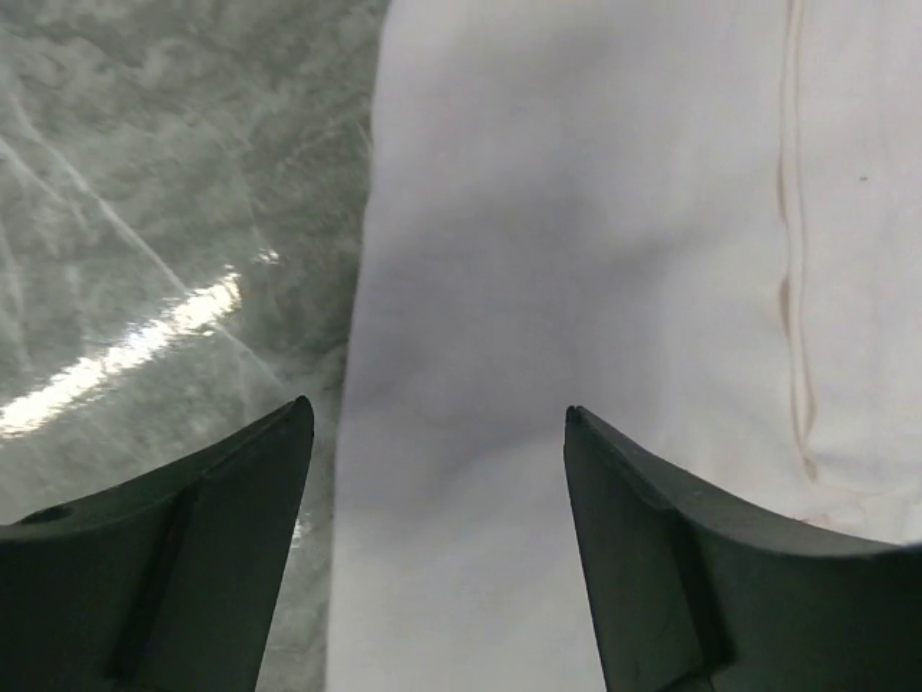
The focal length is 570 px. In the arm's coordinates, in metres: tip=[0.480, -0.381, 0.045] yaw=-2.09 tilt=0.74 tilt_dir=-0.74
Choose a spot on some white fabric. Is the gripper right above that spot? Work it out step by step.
White fabric: at (644, 209)
Going straight down, the gripper lands at: (423, 393)
Error right in the image ≈ 0.069 m
Error up in the image ≈ 0.057 m
Image right, in the arm's axes = (cos(yaw), sin(yaw)) = (cos(-2.09), sin(-2.09)) = (-0.496, -0.868)
Image up, in the arm's axes = (-sin(yaw), cos(yaw)) = (0.868, -0.496)
Move = error right * image right + error up * image up = 0.069 * (-0.496, -0.868) + 0.057 * (0.868, -0.496) = (0.015, -0.088) m
Goal = tip + move = (0.480, -0.381) + (0.015, -0.088) = (0.495, -0.469) m
Length of the move = sqrt(0.015^2 + (-0.088)^2) = 0.089 m
Lined up (within 0.02 m)? 0.089 >= 0.02, so no
